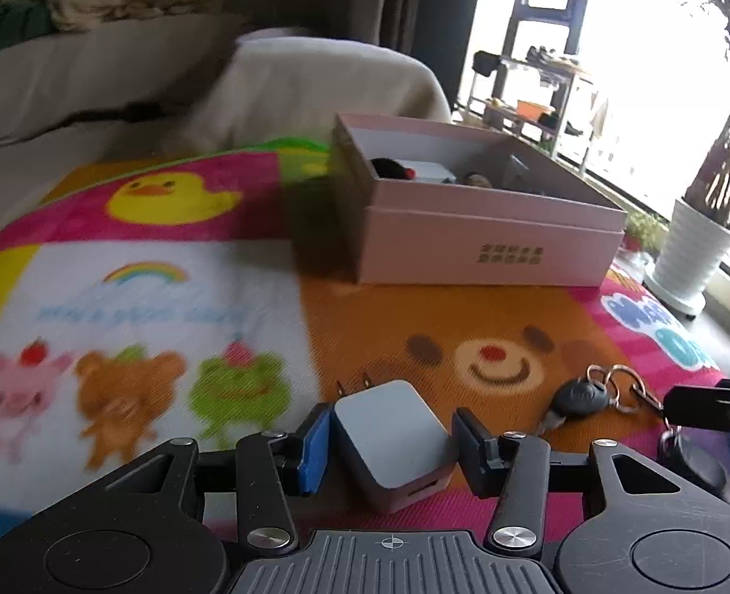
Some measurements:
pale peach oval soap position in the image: pale peach oval soap not visible
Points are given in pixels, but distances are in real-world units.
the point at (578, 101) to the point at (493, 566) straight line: 259.1 centimeters
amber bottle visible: false
